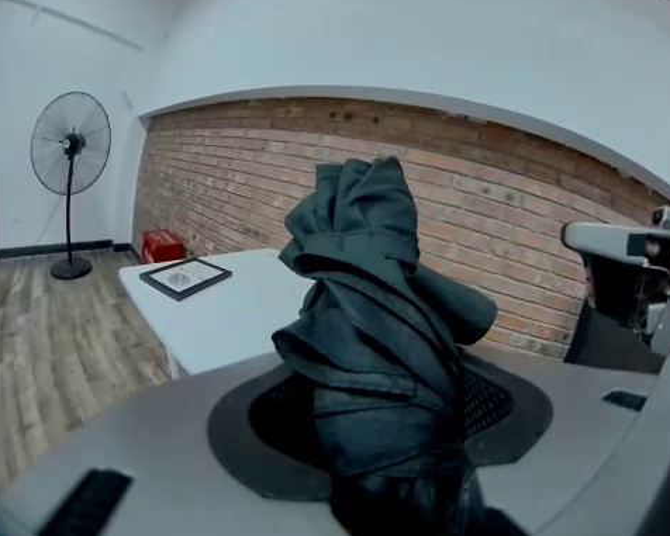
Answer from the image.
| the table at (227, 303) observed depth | 0.477 meters |
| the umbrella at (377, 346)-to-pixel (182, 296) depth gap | 0.359 meters |
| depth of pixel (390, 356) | 0.080 meters |
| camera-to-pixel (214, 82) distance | 0.838 meters |
